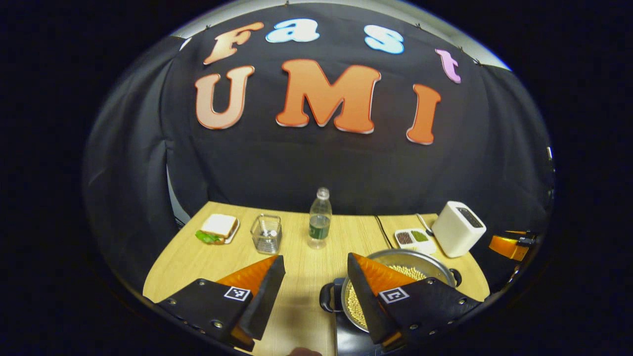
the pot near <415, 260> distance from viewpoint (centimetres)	29.8
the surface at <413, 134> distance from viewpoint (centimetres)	50.2
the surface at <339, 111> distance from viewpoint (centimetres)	49.0
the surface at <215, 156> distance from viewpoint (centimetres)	59.1
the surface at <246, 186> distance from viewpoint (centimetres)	66.0
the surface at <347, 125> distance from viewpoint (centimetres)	50.6
